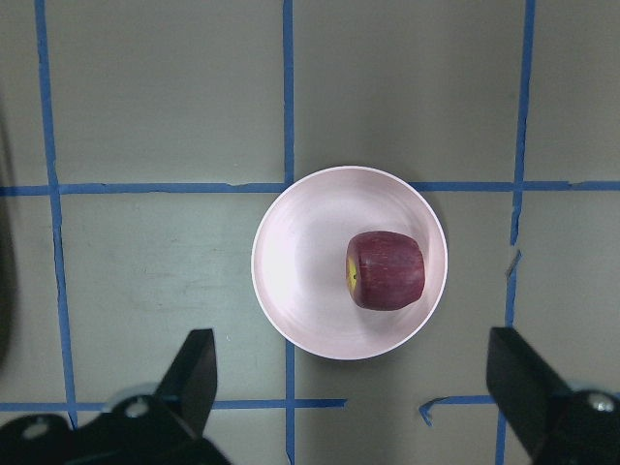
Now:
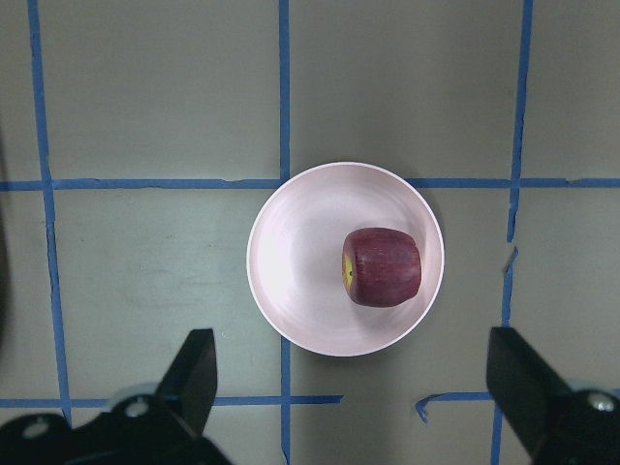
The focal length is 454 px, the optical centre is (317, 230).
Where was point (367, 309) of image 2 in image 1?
[371, 312]
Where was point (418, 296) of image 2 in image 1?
[421, 300]
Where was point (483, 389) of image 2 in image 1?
[486, 392]
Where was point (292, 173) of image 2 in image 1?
[296, 177]
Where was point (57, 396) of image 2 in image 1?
[63, 400]
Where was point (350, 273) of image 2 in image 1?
[353, 277]
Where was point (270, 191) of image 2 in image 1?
[275, 195]
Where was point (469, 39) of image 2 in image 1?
[471, 44]
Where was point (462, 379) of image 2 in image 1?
[466, 382]
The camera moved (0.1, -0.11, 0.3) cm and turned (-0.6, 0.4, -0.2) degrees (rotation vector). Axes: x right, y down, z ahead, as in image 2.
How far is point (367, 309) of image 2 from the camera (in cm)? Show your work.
In image 1: (371, 312)
Lens distortion: small
With the camera's turn undone = (371, 312) rotated by (0.6, -0.4, 0.2) degrees = (367, 307)
Disparity in y = 307 - 309 = -2 px, too small to triangulate
Depth by eye ≈ 47.6 cm
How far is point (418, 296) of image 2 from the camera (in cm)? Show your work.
In image 1: (421, 300)
Lens distortion: small
With the camera's turn undone = (421, 300) rotated by (0.6, -0.4, 0.2) degrees = (417, 295)
Disparity in x = 417 - 418 = -1 px, too small to triangulate
Depth by eye ≈ 46.5 cm
